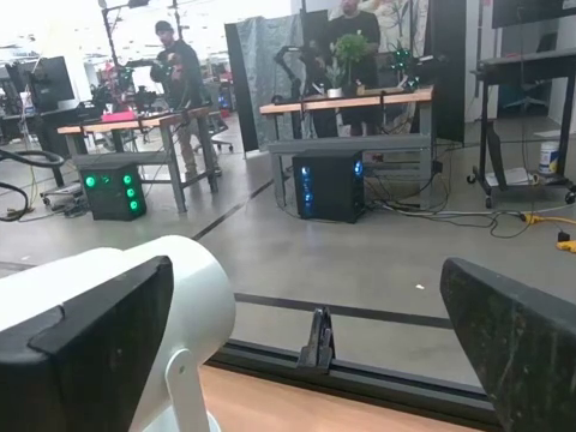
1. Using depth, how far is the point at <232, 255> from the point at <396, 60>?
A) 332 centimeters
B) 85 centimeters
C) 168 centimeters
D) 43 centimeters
C
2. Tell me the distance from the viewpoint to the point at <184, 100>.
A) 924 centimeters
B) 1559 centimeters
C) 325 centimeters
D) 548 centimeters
C
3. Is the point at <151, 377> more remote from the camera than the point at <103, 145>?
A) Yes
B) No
B
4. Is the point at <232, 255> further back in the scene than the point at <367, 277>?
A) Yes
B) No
A
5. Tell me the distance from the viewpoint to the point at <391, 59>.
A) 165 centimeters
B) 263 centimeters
B
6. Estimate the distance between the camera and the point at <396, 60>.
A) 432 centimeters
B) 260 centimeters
B
